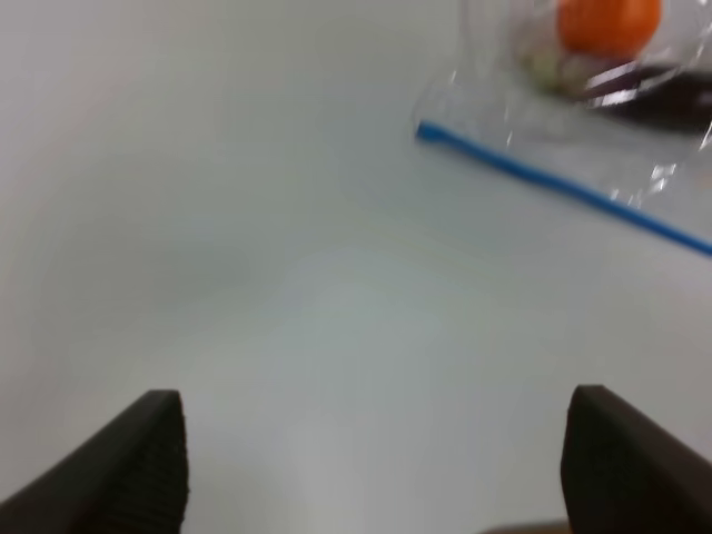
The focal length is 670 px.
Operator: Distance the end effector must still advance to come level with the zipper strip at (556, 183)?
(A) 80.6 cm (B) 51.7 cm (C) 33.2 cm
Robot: (C)
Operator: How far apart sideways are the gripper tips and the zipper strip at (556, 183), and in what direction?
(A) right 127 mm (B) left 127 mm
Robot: (A)
